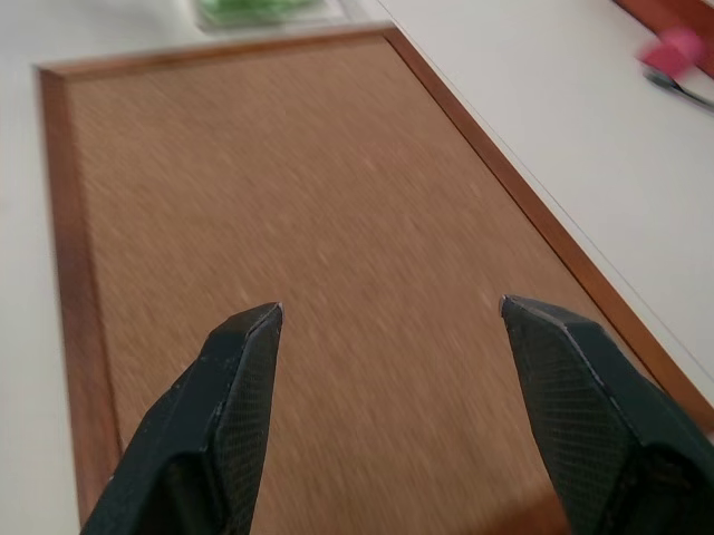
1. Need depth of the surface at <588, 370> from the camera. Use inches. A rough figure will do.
3 in
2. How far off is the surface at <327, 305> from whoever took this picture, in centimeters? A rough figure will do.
23 cm
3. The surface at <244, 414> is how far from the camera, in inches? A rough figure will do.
3 in
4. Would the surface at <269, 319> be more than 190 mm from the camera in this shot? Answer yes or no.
No
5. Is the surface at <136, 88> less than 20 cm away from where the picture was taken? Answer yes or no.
No
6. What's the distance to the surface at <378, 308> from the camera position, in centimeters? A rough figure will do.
24 cm
